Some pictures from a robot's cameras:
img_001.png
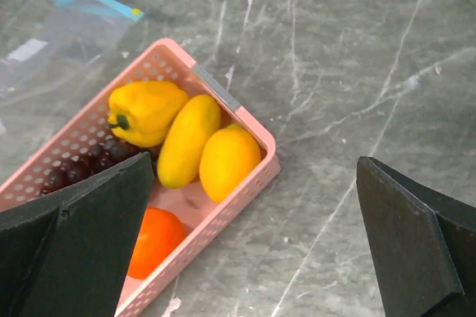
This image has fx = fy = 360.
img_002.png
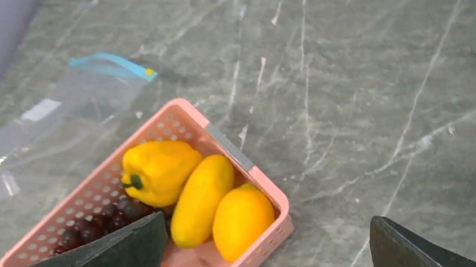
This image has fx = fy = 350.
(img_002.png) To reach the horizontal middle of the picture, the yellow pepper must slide right.
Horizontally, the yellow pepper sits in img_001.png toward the left.
